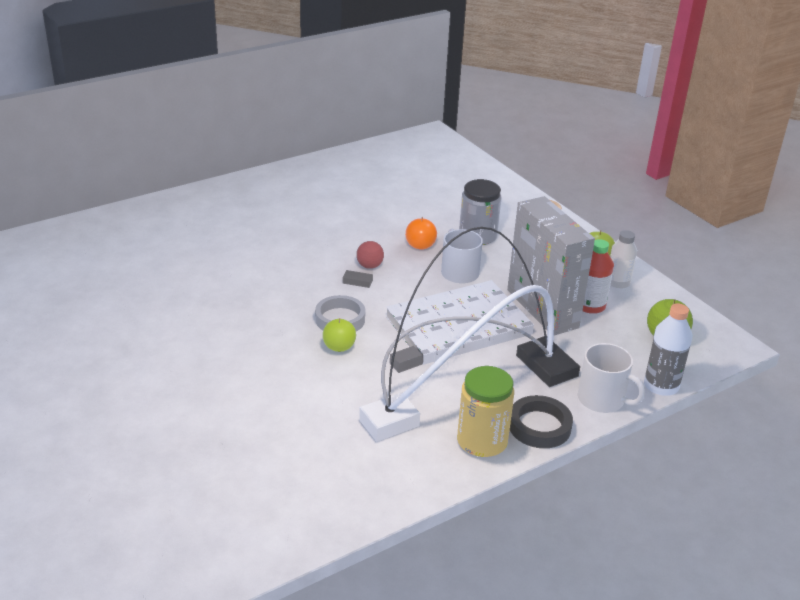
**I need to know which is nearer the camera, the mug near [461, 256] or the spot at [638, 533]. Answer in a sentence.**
Out of the mug near [461, 256] and the spot at [638, 533], closest to the camera is the mug near [461, 256].

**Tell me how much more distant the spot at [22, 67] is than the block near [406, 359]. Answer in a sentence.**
Behind the block near [406, 359], at a greater camera distance, sits the spot at [22, 67], by 2.31 meters.

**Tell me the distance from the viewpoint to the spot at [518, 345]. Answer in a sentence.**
The spot at [518, 345] has a depth from the camera of 1.88 meters.

